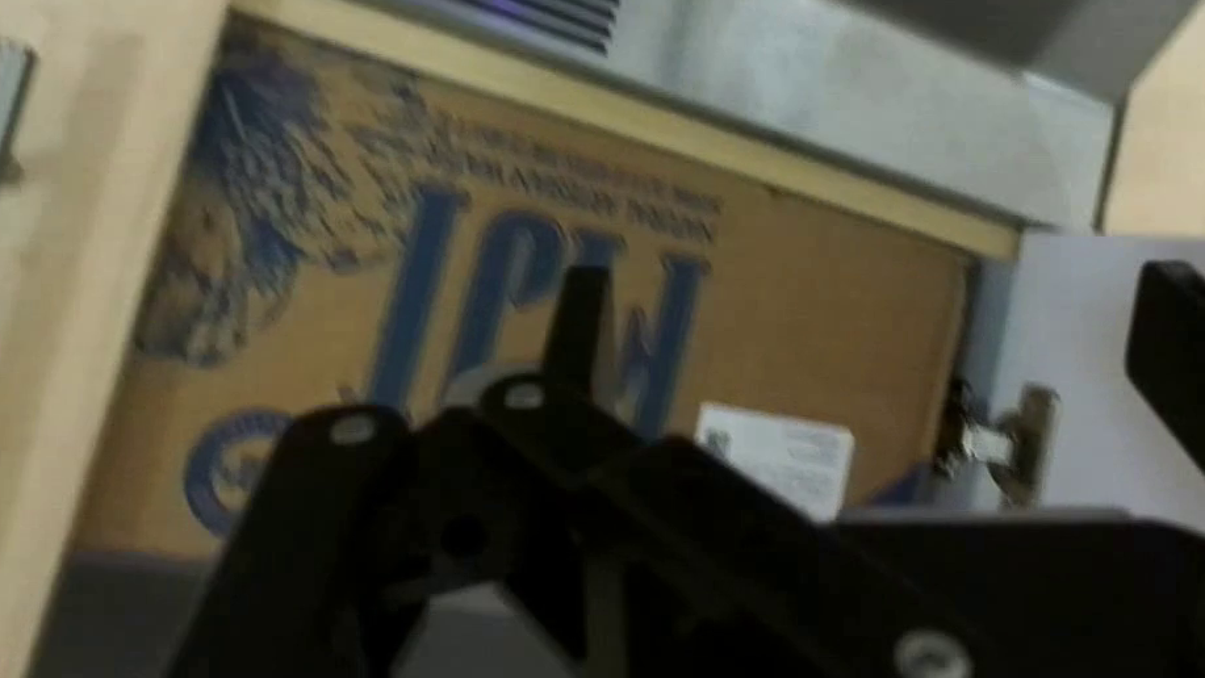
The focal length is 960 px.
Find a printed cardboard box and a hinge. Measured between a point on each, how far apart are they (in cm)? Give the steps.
Printed cardboard box: at (392, 206), depth ≈ 37.0 cm
Hinge: at (1004, 443), depth ≈ 44.5 cm
Difference across the image ≈ 28.1 cm
Depth difference = 44.5 - 37.0 = 7.5 cm
Distance = sqrt(difference across the image^2 + depth difference^2) = sqrt(28.1^2 + 7.5^2) = 29.1 cm
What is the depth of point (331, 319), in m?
0.36
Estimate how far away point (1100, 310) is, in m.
0.43
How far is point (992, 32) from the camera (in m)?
0.42
